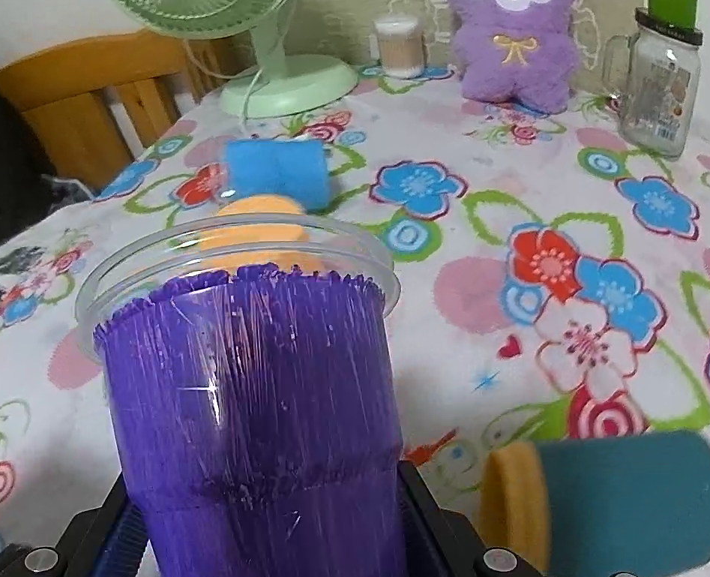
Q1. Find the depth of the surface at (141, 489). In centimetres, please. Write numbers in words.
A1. seven centimetres

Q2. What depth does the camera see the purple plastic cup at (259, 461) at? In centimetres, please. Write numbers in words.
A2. seven centimetres

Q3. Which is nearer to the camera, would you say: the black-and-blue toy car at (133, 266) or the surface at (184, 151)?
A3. no black-and-blue toy car visible

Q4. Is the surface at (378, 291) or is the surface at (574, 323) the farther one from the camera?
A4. the surface at (574, 323)

